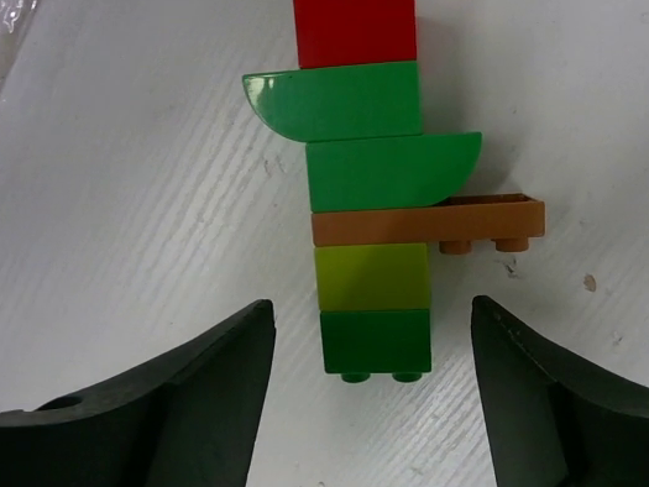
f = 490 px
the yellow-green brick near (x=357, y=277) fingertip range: 0.6in.
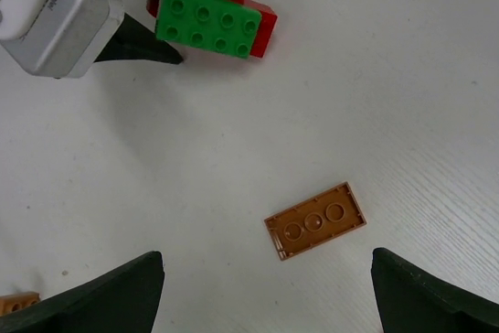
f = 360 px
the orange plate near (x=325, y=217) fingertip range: 4.3in.
